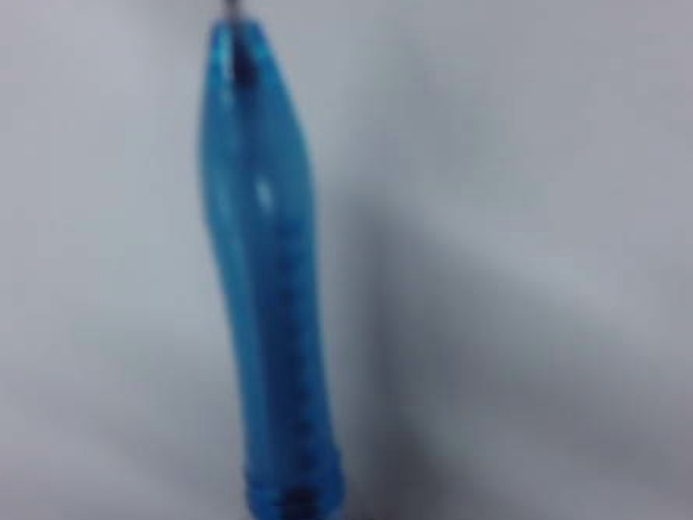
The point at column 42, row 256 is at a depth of 0.097 m.
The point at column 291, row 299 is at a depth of 0.091 m.
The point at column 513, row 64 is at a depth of 0.078 m.
